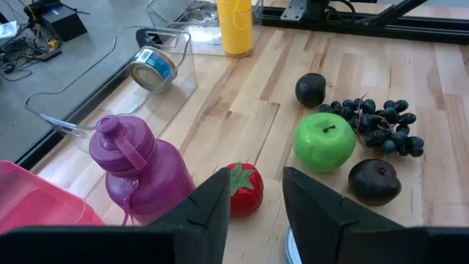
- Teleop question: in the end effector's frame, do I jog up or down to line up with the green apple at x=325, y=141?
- In the gripper frame, pointing straight at the green apple at x=325, y=141 requires the gripper to move down.
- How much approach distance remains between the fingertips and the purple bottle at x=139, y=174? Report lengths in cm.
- Along where the gripper points, the separation between its tips and the purple bottle at x=139, y=174 is 7.4 cm.
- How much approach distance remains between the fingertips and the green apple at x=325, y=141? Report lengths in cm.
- Along where the gripper points, the separation between its tips and the green apple at x=325, y=141 is 17.7 cm.
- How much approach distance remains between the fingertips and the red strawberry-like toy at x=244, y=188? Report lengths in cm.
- Along where the gripper points, the separation between its tips and the red strawberry-like toy at x=244, y=188 is 13.9 cm.
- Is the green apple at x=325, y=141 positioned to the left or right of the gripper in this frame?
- Aligning the TCP with the green apple at x=325, y=141 requires a shift to the right.
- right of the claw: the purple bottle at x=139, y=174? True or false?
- False.
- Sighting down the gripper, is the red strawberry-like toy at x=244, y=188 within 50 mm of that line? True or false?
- False.
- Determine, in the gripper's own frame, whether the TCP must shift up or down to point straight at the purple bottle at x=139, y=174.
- For pointing at the purple bottle at x=139, y=174, the required vertical shift in gripper coordinates is down.
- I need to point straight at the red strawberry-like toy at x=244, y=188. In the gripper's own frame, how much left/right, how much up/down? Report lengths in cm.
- To center the red strawberry-like toy at x=244, y=188 on the tool axis, the gripper moves 0.2 cm left and 9.7 cm down.
